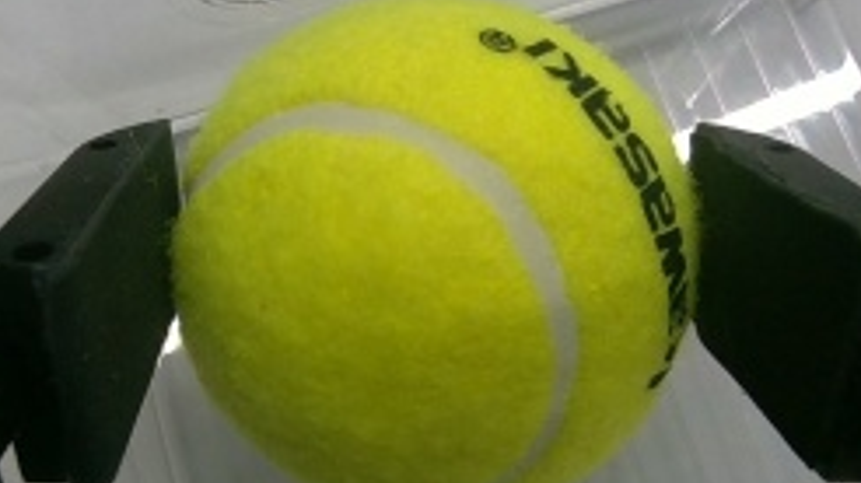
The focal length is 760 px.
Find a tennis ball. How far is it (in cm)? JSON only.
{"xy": [435, 243], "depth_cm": 8.2}
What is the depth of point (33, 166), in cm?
15.3
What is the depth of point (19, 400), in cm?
7.8
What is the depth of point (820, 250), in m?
0.081
